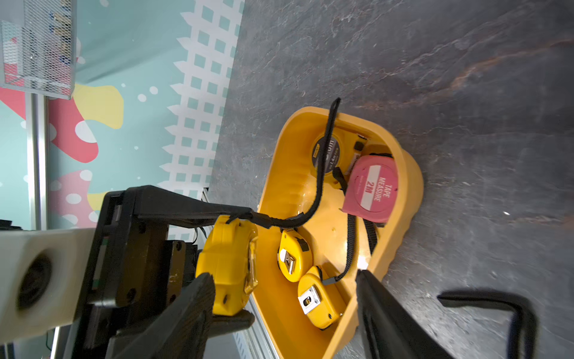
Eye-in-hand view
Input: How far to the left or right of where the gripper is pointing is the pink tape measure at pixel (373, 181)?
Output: Right 0.085 m
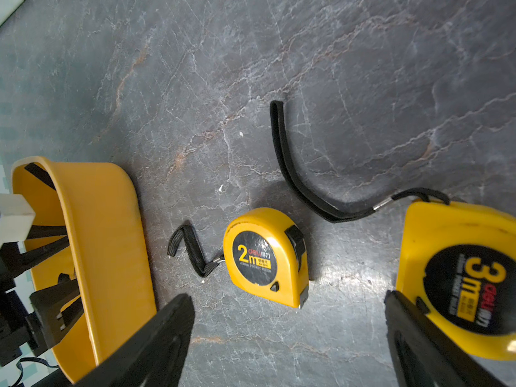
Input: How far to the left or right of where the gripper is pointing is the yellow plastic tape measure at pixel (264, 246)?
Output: Left 0.015 m
